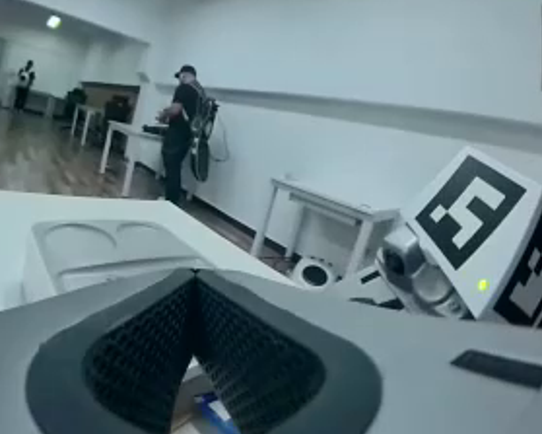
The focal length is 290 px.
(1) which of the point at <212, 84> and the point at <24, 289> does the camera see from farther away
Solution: The point at <212, 84> lies farther out.
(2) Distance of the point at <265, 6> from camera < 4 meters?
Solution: yes
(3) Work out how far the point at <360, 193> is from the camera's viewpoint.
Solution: The depth is 2.38 meters.
